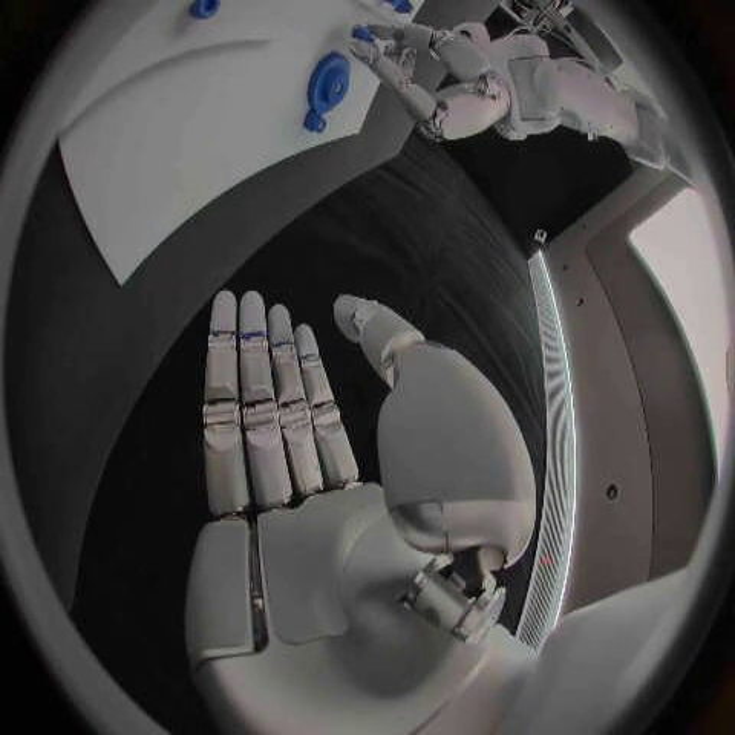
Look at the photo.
<question>What distance is the spot at pixel (x=291, y=143) from the camera at?</question>
<answer>17.9 cm</answer>
<question>How much distance separates the camera from the spot at pixel (x=452, y=225)?</question>
<answer>123.3 cm</answer>
<question>Tell me the distance from the viewpoint to the spot at pixel (x=473, y=215).</question>
<answer>152.8 cm</answer>
